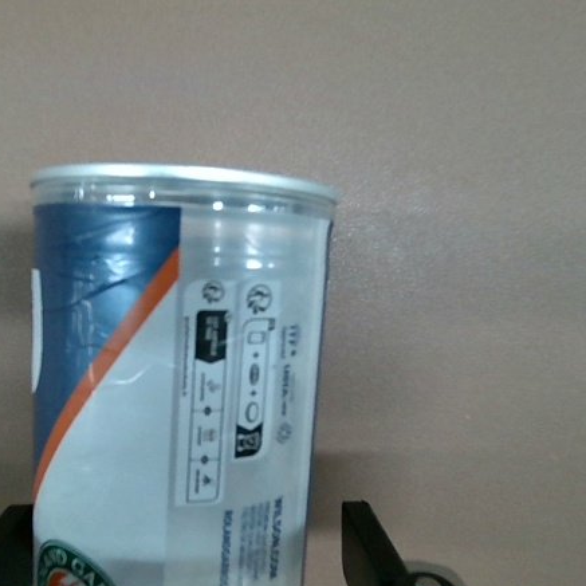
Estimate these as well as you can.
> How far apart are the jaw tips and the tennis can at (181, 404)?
75 mm, roughly.
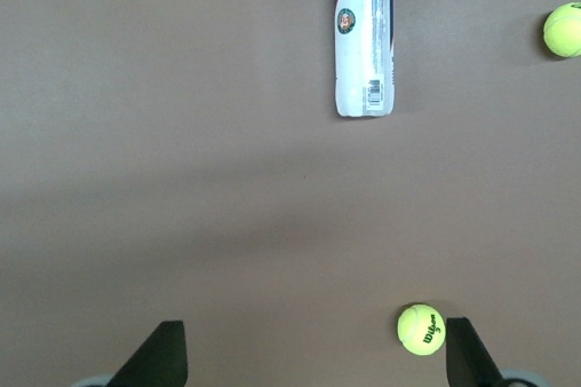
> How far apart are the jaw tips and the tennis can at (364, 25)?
427 mm, roughly.
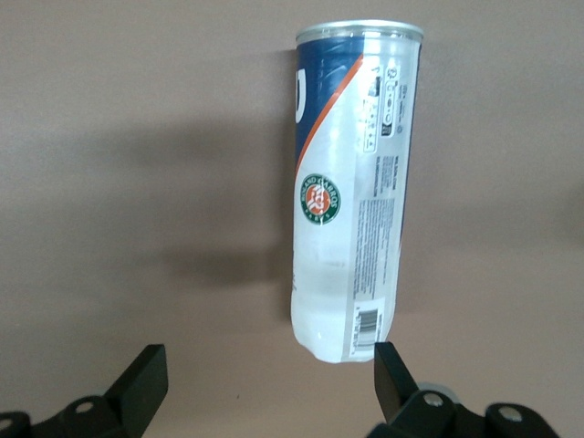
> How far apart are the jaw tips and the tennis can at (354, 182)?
100 mm, roughly.
